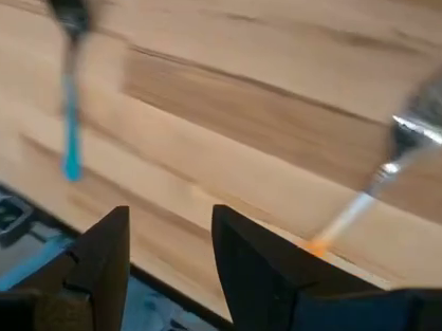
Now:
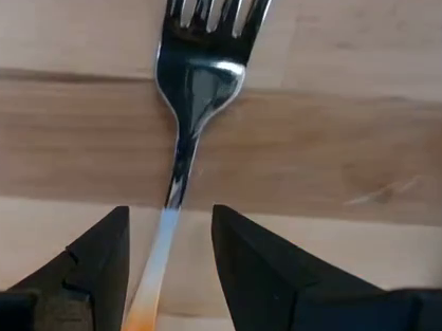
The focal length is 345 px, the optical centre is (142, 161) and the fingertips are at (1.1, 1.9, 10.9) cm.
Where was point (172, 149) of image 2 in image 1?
[381, 164]
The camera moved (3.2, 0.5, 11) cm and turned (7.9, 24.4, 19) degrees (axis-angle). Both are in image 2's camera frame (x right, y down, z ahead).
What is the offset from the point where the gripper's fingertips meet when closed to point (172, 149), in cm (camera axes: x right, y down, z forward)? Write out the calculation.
Match in image 1: (381, 164)
Lens distortion: small, but the point shifts too little to triangulate reliably
Estimated depth ≈ 11.2 cm
Right of the camera = (x − centre x) × depth ÷ focal length = (172 − 142) × 11.2 ÷ 345 = 1.0 cm
Down from the camera = (y − centre y) × depth ÷ focal length = (149 − 161) × 11.2 ÷ 345 = -0.4 cm
From the fingertips = (right, down, depth) − fingertips = (1.0, -0.4, 11.2) − (1.1, 1.9, 10.9) = (-0.1, -2.3, 0.3) cm
Between the fingers? no
